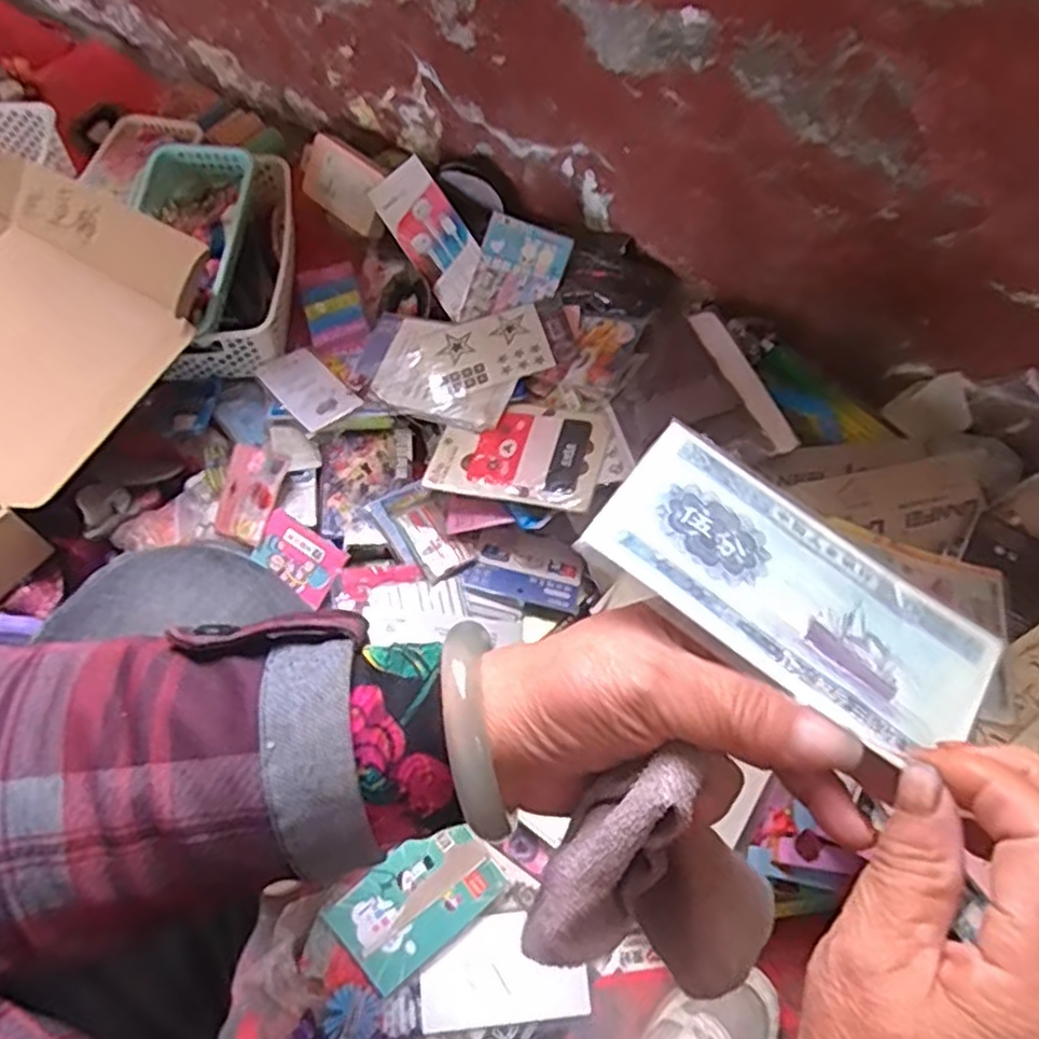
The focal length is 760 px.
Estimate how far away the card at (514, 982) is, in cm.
68.0
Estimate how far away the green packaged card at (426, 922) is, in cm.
68.0
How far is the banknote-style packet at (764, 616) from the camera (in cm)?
25.0
